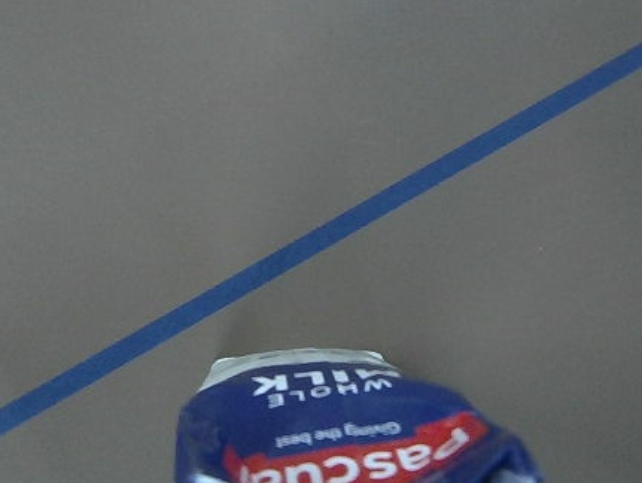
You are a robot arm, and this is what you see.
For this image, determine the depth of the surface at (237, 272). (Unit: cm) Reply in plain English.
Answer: Somewhere near 30.2 cm.
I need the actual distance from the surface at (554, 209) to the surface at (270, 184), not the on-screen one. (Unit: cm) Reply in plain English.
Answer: I get 12.9 cm.
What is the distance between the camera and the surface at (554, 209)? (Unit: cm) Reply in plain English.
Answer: Estimated at 31.5 cm.
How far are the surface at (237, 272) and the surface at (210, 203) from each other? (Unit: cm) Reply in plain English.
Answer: My estimate is 3.2 cm.
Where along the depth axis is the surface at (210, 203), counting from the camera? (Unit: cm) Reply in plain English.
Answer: About 30.4 cm.
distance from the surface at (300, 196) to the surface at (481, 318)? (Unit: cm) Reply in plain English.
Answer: Looks like 9.6 cm.
